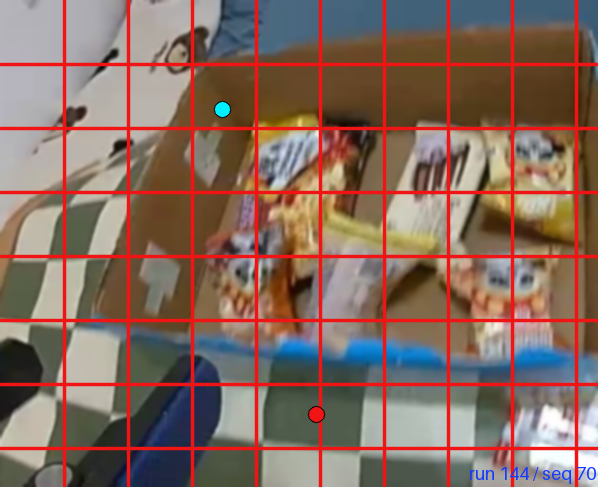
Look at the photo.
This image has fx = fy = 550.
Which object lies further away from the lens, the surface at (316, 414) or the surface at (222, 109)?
the surface at (222, 109)
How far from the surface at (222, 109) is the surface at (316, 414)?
~29.6 centimeters
